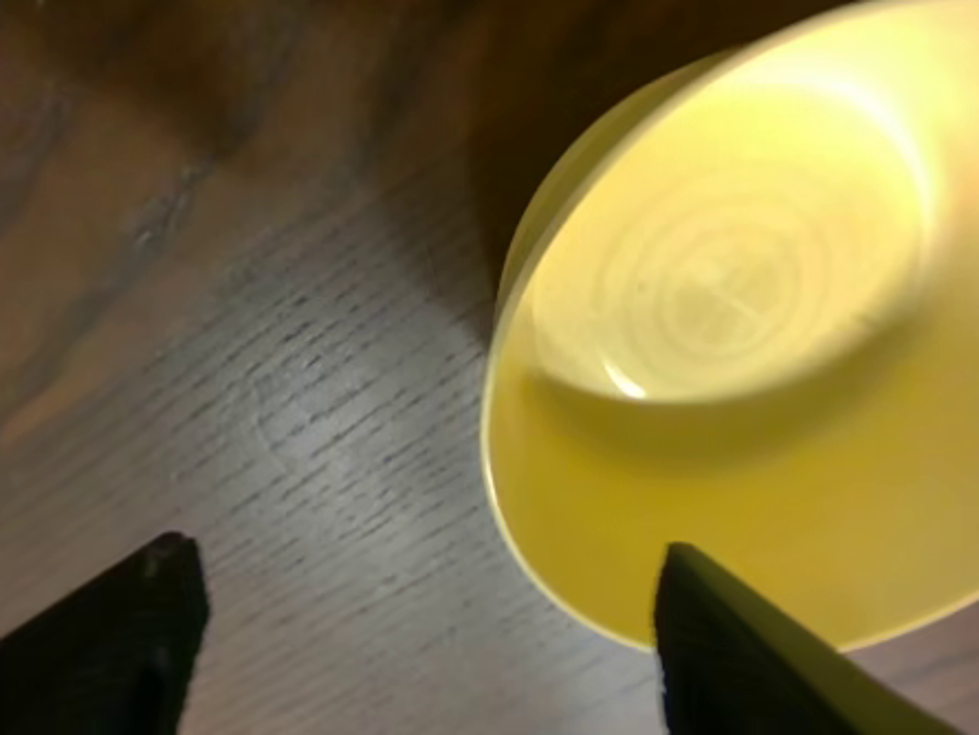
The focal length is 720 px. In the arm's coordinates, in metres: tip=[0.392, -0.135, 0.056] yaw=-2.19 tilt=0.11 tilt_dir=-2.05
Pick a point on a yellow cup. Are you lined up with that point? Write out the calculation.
Yellow cup: pixel (810, 373)
Spot straight below the gripper: (387, 371)
Offset right in the image ~ 0.095 m
Offset up in the image ~ 0.000 m
Image right, in the arm's axes = (cos(yaw), sin(yaw)) = (cos(-2.19), sin(-2.19)) = (-0.580, -0.814)
Image up, in the arm's axes = (-sin(yaw), cos(yaw)) = (0.814, -0.580)
Move = offset right * image right + offset up * image up = 0.095 * (-0.580, -0.814) + 0.000 * (0.814, -0.580) = (-0.055, -0.077) m
New position = tip + move = (0.392, -0.135) + (-0.055, -0.077) = (0.337, -0.212) m
Length of the move = sqrt((-0.055)**2 + (-0.077)**2) = 0.095 m
Lined up (within 0.02 m)? 0.095 >= 0.02, so no
